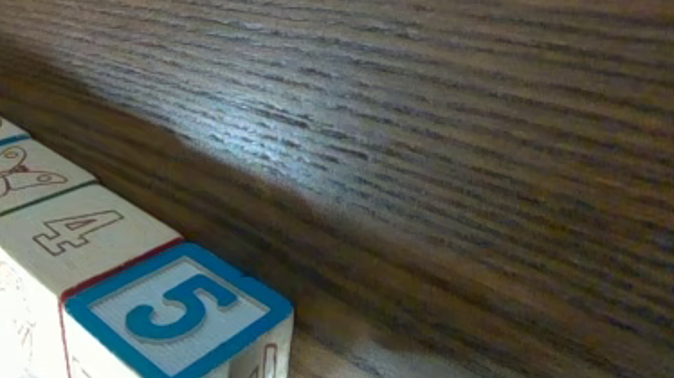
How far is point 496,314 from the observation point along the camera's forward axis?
0.080 metres

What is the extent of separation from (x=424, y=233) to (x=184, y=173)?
0.050 m

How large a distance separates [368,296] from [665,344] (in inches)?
1.52

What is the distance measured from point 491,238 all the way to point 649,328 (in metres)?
0.019

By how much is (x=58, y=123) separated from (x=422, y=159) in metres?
0.095

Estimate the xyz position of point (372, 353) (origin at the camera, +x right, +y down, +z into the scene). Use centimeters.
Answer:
(0.5, 2.6, 9.5)

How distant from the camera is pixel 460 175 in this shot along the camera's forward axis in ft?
0.251

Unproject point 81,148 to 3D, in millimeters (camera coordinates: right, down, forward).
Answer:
(-59, -9, 130)

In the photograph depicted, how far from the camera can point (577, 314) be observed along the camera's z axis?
0.073 m

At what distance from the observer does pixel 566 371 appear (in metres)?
0.076

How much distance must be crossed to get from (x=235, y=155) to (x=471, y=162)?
0.042 meters

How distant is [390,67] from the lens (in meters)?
0.077

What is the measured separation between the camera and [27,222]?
10.9 centimetres

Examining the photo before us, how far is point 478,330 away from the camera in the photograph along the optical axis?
8.2 cm

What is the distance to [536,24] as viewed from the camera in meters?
0.066

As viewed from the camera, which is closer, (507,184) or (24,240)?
(507,184)

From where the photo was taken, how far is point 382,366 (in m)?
0.095

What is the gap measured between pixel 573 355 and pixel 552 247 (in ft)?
0.047

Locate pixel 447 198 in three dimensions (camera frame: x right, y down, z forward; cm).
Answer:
(1.4, 0.1, 7.9)

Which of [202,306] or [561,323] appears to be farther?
[202,306]
